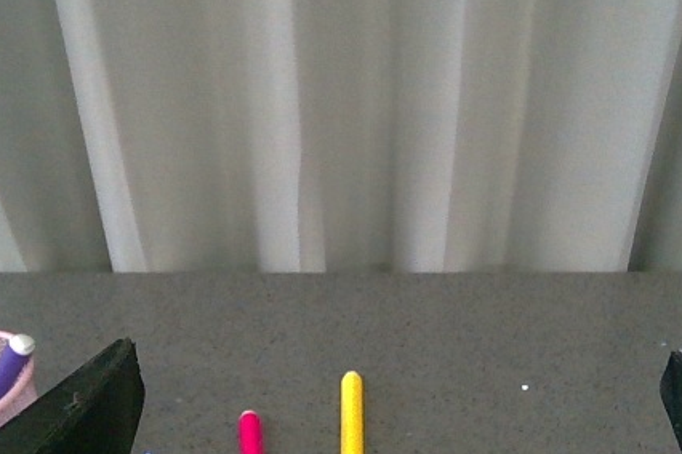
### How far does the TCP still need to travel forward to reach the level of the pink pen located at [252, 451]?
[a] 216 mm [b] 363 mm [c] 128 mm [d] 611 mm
a

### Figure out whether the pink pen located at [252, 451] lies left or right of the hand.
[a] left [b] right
a

